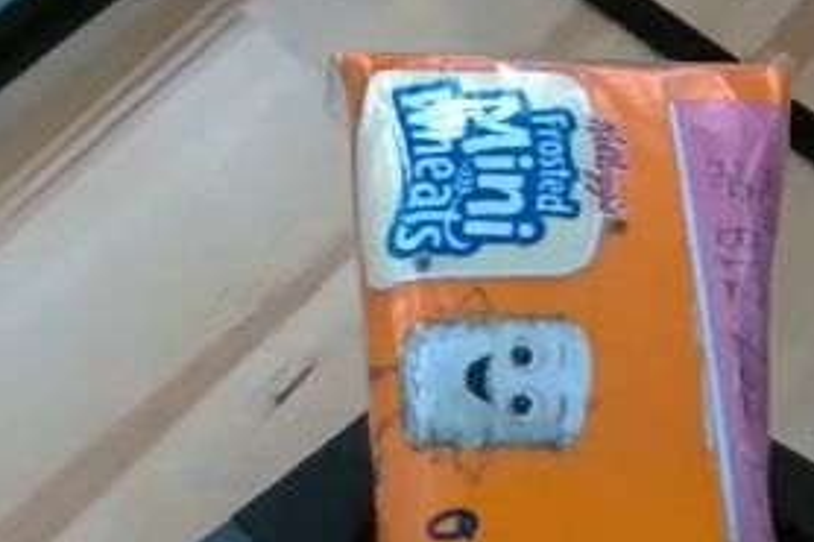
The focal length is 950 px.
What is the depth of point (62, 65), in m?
0.234
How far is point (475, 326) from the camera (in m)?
0.073
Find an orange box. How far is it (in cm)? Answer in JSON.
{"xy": [563, 183], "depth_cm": 7.8}
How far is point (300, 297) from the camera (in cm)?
20.9
